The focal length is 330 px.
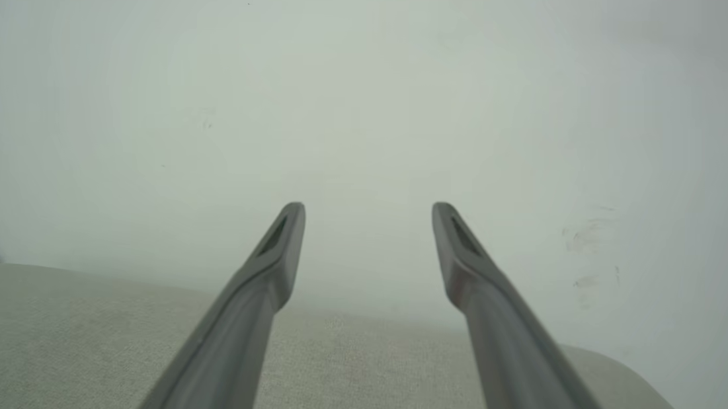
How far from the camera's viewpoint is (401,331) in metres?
0.460

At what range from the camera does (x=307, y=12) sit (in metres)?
0.561

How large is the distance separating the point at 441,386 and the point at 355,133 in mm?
425

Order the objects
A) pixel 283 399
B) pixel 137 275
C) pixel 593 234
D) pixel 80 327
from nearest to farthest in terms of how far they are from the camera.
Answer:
pixel 283 399
pixel 80 327
pixel 593 234
pixel 137 275

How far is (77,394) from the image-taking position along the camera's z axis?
0.298 metres

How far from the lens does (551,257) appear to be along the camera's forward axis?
1.989 ft

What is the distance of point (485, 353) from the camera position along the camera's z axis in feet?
0.227

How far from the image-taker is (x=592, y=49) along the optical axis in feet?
1.684

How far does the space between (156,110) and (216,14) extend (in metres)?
0.232

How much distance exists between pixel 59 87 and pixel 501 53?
91.4 cm

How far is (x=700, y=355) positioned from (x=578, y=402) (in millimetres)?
884

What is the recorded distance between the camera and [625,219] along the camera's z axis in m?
0.572

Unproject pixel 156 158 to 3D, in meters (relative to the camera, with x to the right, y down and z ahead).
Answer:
(-0.443, -0.100, 0.678)

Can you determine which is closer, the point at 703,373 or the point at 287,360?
the point at 287,360

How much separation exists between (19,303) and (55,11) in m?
0.602

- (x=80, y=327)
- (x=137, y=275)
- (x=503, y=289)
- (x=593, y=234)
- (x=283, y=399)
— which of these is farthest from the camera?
(x=137, y=275)

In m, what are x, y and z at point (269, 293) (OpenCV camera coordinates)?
(-0.023, 0.021, 0.079)

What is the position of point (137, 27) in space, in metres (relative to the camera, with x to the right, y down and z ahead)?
(-0.452, -0.353, 0.614)

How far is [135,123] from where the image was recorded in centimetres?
66.7

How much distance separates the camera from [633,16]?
0.492m

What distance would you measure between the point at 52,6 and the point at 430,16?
2.550ft

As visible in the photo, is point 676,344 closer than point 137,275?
Yes

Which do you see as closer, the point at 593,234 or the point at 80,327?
the point at 80,327
